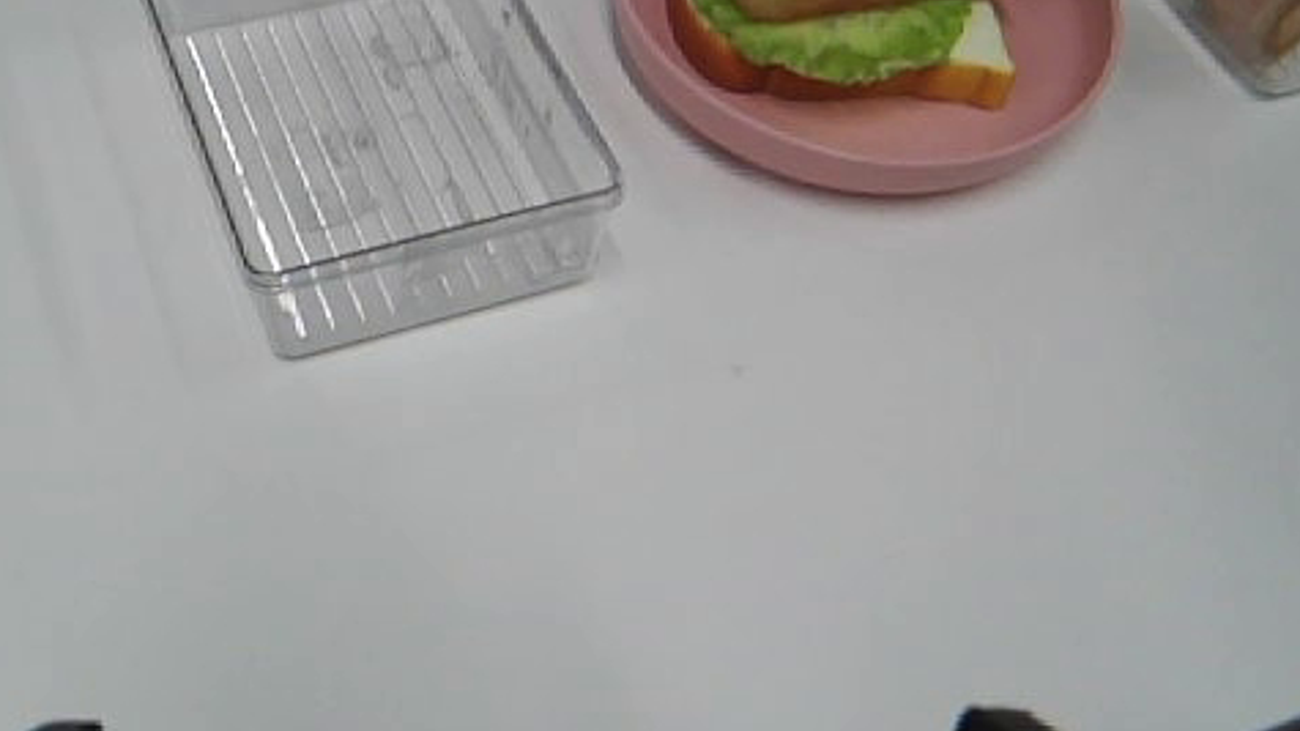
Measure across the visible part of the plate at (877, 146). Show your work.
Actual size ~ 20.3 cm
Edges: (617, 26), (1120, 26)
Apparent size = 1120 - 617 = 503 px
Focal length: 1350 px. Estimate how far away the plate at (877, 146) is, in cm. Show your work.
Depth = focal length * actual size / apparent size = 1350 * 20.3 / 503 = 54.5 cm
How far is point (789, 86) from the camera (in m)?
0.539
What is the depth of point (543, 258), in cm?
47.5
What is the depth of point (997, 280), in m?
0.510
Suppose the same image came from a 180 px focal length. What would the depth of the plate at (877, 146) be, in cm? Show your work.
Depth = focal length * actual size / apparent size = 180 * 20.3 / 503 = 7.3 cm
